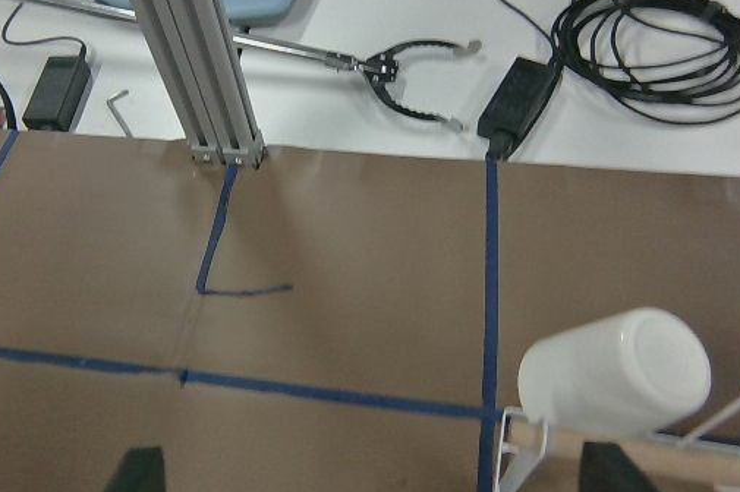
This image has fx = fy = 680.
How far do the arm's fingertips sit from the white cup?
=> The gap is 244 mm.
